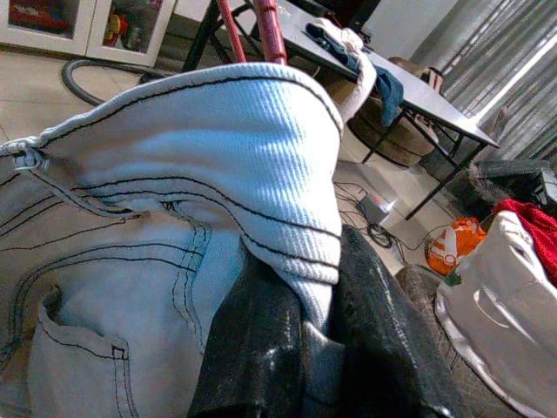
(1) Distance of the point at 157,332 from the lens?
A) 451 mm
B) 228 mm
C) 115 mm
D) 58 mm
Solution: C
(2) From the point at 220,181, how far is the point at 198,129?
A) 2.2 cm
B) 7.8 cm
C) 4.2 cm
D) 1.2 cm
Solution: D
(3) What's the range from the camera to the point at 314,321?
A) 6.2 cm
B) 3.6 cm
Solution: A
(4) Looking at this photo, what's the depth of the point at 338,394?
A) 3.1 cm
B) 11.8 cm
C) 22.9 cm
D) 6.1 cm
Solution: D
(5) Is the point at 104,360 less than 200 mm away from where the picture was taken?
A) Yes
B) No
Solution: A
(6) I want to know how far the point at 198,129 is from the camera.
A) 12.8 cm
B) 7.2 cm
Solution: B
